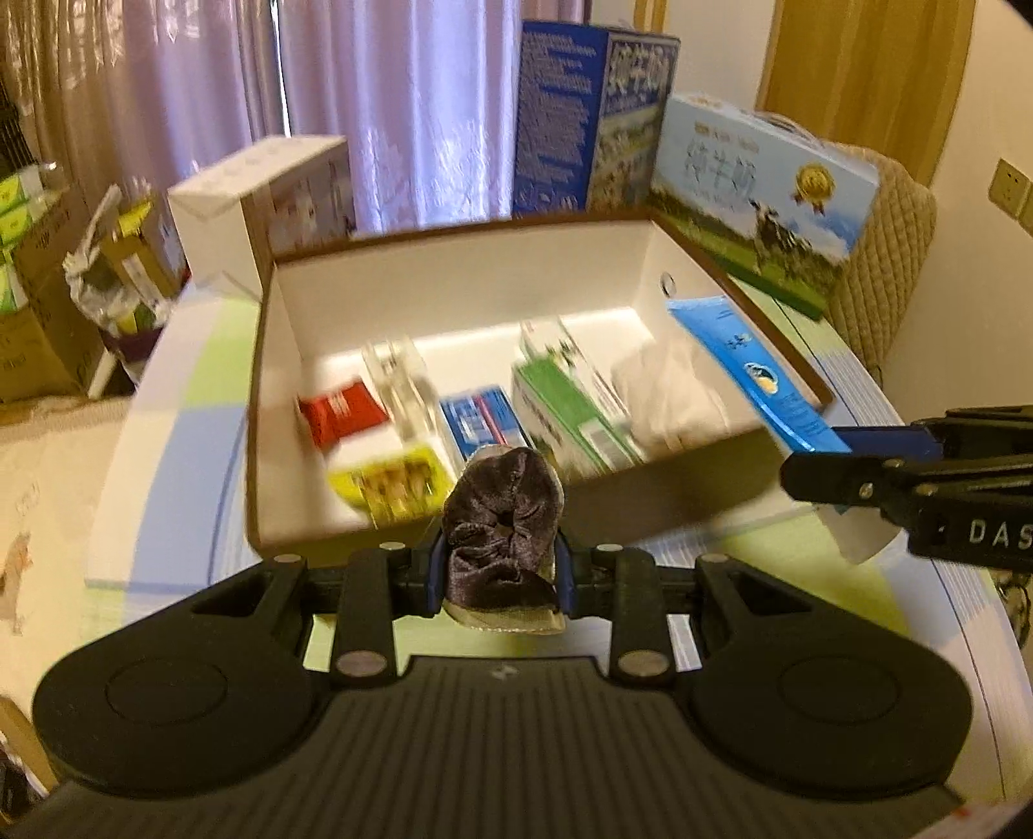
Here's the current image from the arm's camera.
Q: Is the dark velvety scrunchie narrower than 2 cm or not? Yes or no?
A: No.
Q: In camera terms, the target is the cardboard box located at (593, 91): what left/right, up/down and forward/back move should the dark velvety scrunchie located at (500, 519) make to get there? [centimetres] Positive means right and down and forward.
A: 8.3, -32.4, 23.4
